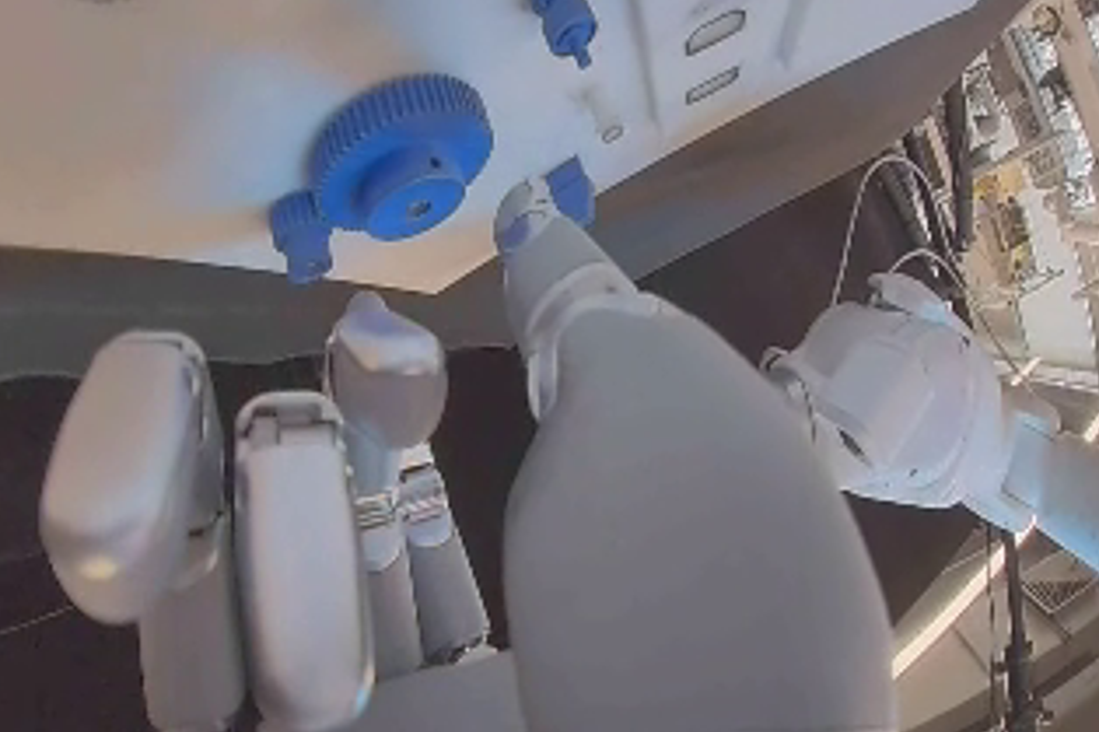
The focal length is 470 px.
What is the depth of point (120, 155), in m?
0.093
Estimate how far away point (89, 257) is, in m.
0.121
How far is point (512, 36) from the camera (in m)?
0.124
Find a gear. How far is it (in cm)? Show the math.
Position in the image: (400, 162)
Edge pixels: (315, 202), (484, 117)
Size in the image = √((484 - 315)² + (202 - 117)²) = 189 px
Real size ≈ 5.7 cm
Distance from the camera = focal length · real size / size in the image = 470 · 5.7 / 189 = 14.2 cm
